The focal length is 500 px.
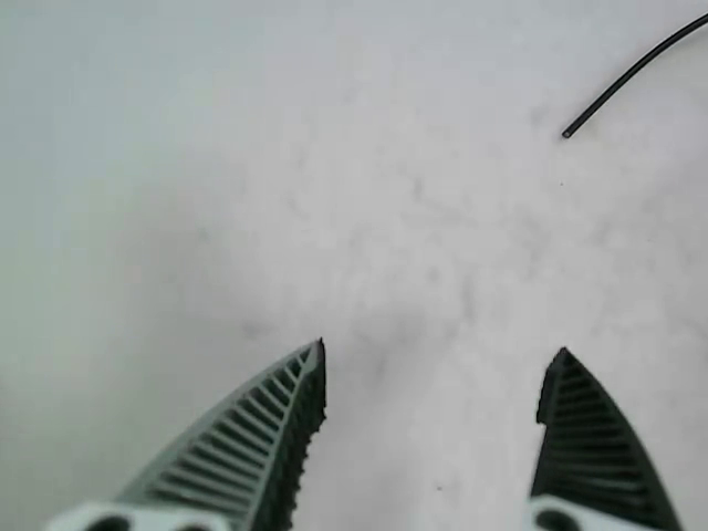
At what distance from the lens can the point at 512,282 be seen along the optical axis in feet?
0.54

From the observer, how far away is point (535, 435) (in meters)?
0.15

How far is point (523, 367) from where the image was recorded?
0.514ft

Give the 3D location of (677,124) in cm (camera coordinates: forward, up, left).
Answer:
(16.8, 4.5, -11.1)

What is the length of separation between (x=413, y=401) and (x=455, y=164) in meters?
0.08

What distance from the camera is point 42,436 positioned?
0.18 meters

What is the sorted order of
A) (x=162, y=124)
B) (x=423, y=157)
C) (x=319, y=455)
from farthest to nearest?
(x=162, y=124)
(x=423, y=157)
(x=319, y=455)

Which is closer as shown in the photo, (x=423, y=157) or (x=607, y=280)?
(x=607, y=280)

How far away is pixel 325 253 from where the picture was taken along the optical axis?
0.18m

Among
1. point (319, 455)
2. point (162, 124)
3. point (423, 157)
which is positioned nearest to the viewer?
point (319, 455)

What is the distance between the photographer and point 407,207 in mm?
178

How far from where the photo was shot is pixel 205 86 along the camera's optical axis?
0.21 m

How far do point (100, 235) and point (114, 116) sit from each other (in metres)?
0.05

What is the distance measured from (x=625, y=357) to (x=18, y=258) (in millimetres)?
220

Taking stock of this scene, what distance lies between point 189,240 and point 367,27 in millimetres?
109

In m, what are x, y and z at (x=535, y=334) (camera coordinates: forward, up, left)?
(0.159, -0.024, -0.061)

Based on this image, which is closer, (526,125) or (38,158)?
(526,125)

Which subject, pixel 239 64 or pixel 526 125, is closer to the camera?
pixel 526 125

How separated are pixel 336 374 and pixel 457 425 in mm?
41

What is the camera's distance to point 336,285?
17.4 cm

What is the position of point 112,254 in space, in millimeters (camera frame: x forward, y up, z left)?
(192, 2, 88)

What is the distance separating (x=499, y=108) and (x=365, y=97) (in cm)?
4.9

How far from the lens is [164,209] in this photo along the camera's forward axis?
0.19 meters
